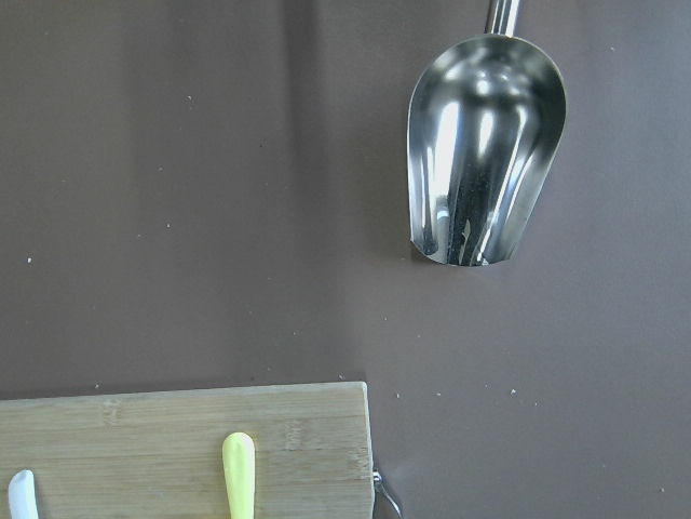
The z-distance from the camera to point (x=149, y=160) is 37 centimetres.
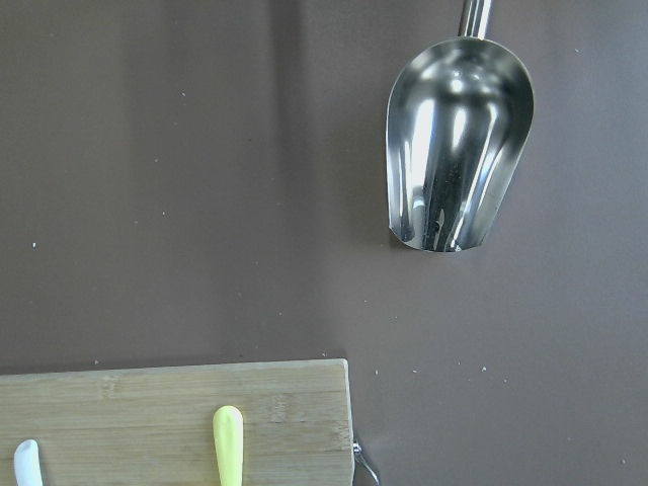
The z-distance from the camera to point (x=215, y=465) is 35 centimetres.
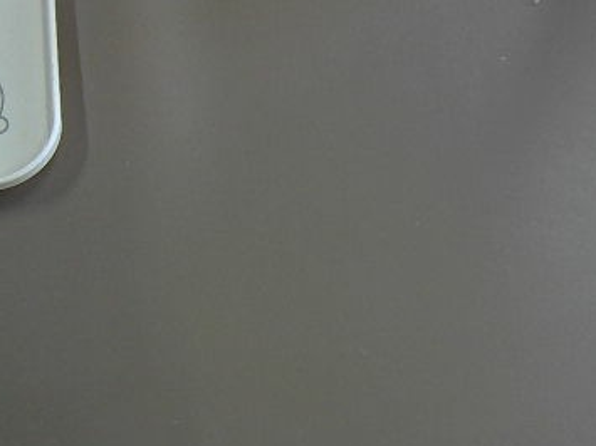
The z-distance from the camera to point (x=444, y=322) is 37 centimetres.
